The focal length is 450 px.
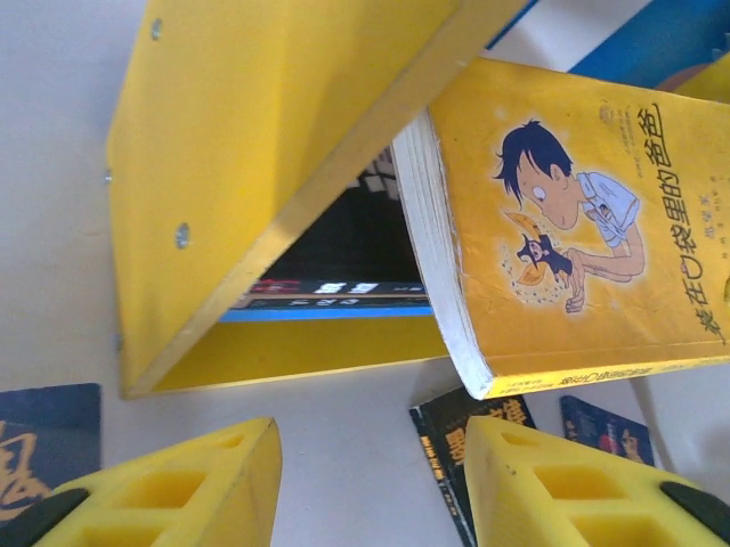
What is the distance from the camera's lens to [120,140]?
299mm

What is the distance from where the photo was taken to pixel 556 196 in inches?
7.95

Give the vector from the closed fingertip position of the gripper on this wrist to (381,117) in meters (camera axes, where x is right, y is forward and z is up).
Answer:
(0.002, 0.009, 0.070)

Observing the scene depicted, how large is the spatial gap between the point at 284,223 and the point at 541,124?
5.54 inches

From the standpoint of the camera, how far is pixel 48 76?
13.25 inches

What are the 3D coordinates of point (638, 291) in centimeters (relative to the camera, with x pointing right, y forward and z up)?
(12.6, 20.6, -0.9)

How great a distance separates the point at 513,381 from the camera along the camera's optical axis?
0.16 m

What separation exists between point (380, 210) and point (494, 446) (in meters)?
0.16

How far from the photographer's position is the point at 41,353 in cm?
25.6

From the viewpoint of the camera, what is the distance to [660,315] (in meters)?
0.21

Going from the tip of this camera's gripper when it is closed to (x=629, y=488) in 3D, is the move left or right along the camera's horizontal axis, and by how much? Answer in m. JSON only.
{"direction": "right", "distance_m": 0.035}

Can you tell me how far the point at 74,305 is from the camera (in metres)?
0.28

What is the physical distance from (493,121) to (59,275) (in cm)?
27.2

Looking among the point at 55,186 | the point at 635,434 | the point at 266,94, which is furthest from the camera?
the point at 635,434

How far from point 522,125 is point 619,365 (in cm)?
11.2

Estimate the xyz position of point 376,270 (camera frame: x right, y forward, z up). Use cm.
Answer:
(0.5, 20.7, 0.1)

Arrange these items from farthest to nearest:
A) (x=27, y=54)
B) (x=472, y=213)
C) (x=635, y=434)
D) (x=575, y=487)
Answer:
(x=635, y=434), (x=27, y=54), (x=472, y=213), (x=575, y=487)

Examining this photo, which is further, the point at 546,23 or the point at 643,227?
the point at 546,23

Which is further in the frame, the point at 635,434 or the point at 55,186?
the point at 635,434

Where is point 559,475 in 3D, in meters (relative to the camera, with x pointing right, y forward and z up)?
(0.031, 0.070, -0.032)

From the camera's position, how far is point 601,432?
1.780ft

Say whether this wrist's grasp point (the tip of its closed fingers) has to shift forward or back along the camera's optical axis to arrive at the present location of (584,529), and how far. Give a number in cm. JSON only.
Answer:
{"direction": "back", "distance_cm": 3.7}

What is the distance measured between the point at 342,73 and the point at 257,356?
0.836ft

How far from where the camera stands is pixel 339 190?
12.4 centimetres

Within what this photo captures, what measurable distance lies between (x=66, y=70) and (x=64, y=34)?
0.04 metres

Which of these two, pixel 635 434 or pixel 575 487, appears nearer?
pixel 575 487

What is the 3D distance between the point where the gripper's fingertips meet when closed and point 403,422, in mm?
313
